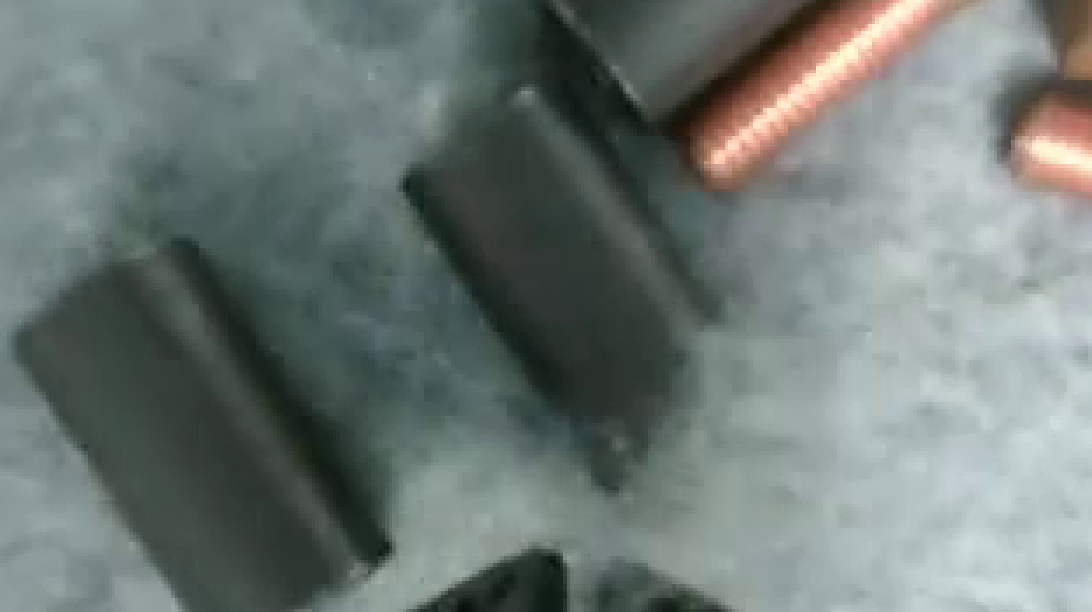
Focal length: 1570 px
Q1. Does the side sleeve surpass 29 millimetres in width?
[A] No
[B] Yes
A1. A

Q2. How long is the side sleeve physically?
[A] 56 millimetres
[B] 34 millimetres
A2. B

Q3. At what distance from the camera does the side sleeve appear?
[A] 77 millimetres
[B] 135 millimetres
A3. B

